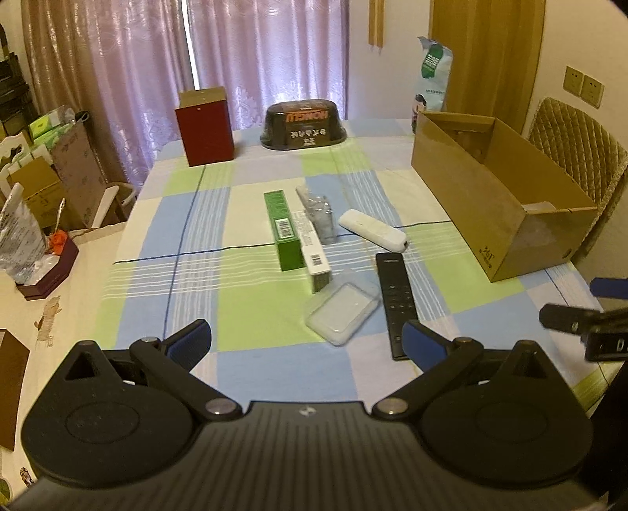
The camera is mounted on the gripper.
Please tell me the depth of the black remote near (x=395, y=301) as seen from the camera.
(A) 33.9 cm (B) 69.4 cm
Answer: A
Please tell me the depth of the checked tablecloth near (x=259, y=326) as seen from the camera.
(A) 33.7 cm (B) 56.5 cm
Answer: A
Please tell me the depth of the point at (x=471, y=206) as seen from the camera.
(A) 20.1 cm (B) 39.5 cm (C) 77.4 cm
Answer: B
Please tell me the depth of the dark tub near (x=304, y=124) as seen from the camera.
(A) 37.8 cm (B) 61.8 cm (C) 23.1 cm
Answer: B
